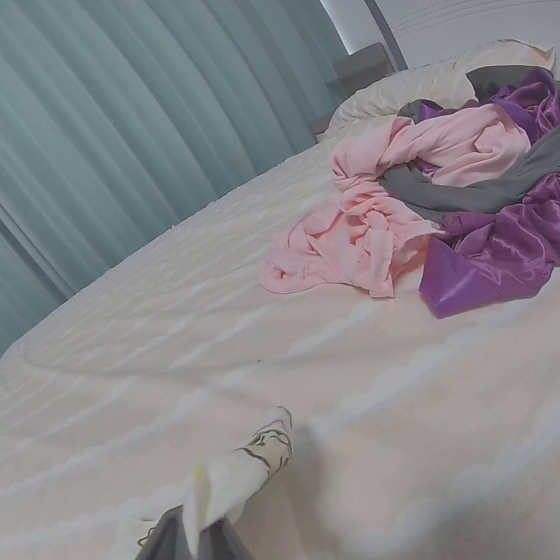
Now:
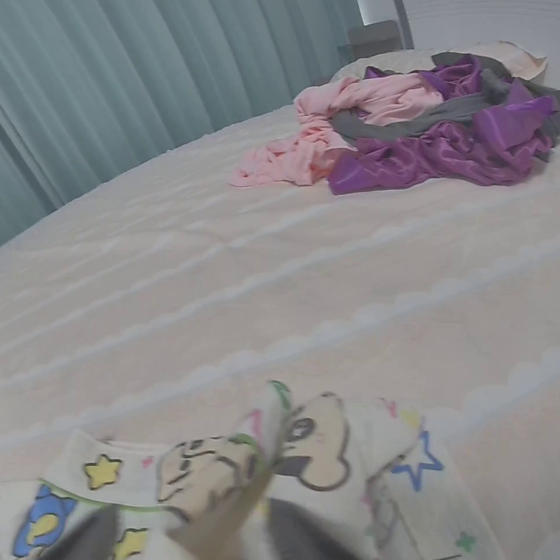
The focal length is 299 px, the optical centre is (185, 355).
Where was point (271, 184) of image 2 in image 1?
[326, 290]
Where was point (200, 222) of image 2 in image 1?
[238, 370]
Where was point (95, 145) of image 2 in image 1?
[97, 229]
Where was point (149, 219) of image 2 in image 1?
[164, 347]
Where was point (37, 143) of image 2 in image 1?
[39, 233]
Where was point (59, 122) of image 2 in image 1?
[58, 210]
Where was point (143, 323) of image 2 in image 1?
out of view
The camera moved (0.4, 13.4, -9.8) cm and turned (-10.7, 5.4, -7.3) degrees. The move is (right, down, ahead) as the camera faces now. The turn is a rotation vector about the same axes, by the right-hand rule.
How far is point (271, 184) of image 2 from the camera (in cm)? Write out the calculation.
Same point in image 1: (326, 290)
Lens distortion: too large to triangulate
Depth by eye: about 36.2 cm
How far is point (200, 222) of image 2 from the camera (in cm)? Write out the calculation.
Same point in image 1: (238, 370)
Lens distortion: too large to triangulate
Depth by eye: about 35.5 cm
